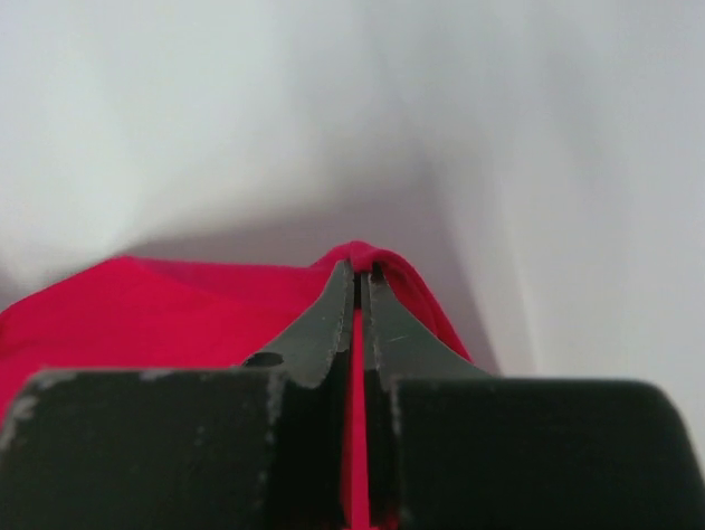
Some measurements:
Give the 3D distance separating the point at (x=288, y=177) and the point at (x=438, y=252). (in m) No need to be exact. Reply in plain English. Taking depth into account, the point at (x=288, y=177) and the point at (x=438, y=252) are 0.10 metres apart.
Give the 3D distance separating the point at (x=644, y=161) and the point at (x=463, y=172). (in m) No need to be exact. Reply in plain English. Straight-line distance, the point at (x=644, y=161) to the point at (x=463, y=172): 0.10 metres.
Q: distance between the point at (x=8, y=112) and the point at (x=304, y=139) (m)? No need to be exact. Reply in plain English. The point at (x=304, y=139) lies at a distance from the point at (x=8, y=112) of about 0.21 metres.
Depth estimate for the point at (x=644, y=161), please. (in m) No need to be exact. Reply in plain English. In camera coordinates, the point at (x=644, y=161) has a depth of 0.23 metres.
What's the distance to the point at (x=438, y=252) from the camera position (m)? No need to be exact. Reply in plain English. In camera coordinates, the point at (x=438, y=252) has a depth of 0.26 metres.
Give the depth of the point at (x=463, y=172) relative to the camera. (in m) No need to be exact. Reply in plain English. In camera coordinates, the point at (x=463, y=172) has a depth of 0.26 metres.
